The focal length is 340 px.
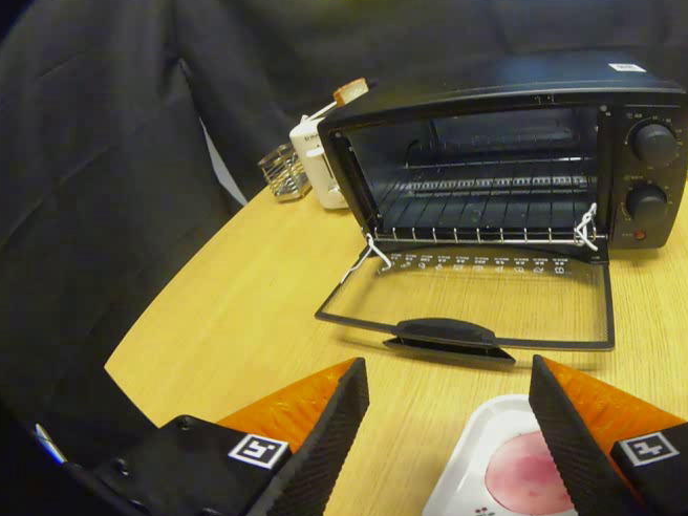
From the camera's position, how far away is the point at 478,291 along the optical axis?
304 millimetres

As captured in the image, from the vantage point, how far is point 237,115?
2.973ft

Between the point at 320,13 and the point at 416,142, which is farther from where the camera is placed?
the point at 320,13

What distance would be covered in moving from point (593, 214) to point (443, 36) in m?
0.56

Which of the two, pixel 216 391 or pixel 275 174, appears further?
pixel 275 174

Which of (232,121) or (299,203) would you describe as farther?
(232,121)

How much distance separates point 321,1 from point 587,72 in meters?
0.68

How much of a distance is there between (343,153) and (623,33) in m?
0.61

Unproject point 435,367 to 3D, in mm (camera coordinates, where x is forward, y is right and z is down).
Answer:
(267, 70, 106)

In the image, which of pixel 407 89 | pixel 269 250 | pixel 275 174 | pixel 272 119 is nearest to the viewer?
pixel 407 89

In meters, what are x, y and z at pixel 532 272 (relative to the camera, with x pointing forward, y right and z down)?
(0.287, 0.174, 0.018)

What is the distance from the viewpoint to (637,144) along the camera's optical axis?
168 millimetres

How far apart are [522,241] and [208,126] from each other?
101.6 cm

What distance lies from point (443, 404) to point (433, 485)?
0.08 m

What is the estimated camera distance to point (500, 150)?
0.42 metres

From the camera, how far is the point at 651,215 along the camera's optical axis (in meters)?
0.20

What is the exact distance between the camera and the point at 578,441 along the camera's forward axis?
6.9cm

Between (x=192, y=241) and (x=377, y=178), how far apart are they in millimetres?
770

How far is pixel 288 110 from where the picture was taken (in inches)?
33.06

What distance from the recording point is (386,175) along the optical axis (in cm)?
39.3

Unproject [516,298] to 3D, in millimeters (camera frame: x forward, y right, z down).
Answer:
(278, 151, 44)

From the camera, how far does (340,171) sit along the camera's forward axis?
34.3cm

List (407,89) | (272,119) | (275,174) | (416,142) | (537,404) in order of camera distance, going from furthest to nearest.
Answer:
(272,119) > (275,174) > (416,142) > (407,89) > (537,404)
